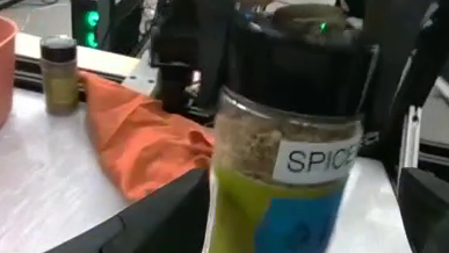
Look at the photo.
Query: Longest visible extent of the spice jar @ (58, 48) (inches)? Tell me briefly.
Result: The overall length of the spice jar @ (58, 48) works out to 4 inches.
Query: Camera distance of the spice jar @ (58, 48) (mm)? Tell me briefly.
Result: Looking through the camera, the spice jar @ (58, 48) is about 492 millimeters away.
